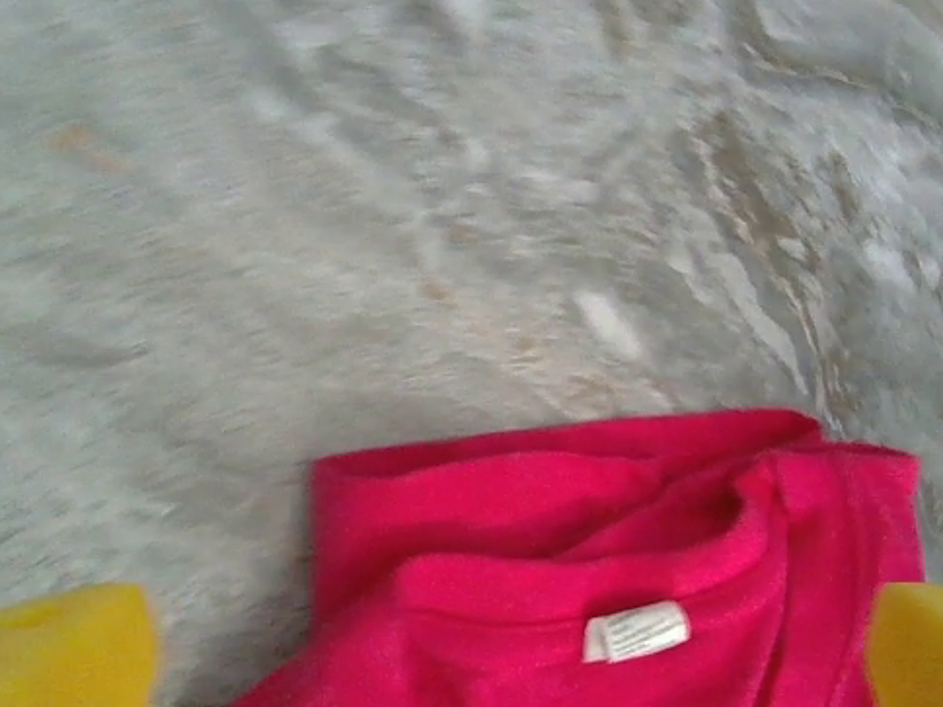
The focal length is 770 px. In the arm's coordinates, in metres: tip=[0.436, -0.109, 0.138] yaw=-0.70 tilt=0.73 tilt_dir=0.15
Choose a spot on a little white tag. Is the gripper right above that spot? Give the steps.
Little white tag: pixel (636, 633)
Where the gripper would land: (270, 509)
Offset right in the image ≈ 0.095 m
Offset up in the image ≈ -0.039 m
Image right, in the arm's axes = (cos(yaw), sin(yaw)) = (cos(-0.70), sin(-0.70)) = (0.765, -0.644)
Image up, in the arm's axes = (-sin(yaw), cos(yaw)) = (0.644, 0.765)
Move = offset right * image right + offset up * image up = 0.095 * (0.765, -0.644) + (-0.039) * (0.644, 0.765) = (0.048, -0.091) m
Target = tip + move = (0.436, -0.109) + (0.048, -0.091) = (0.484, -0.200) m
Distance to move = sqrt(0.048^2 + (-0.091)^2) = 0.103 m
Lined up (within 0.02 m)? 0.103 >= 0.02, so no
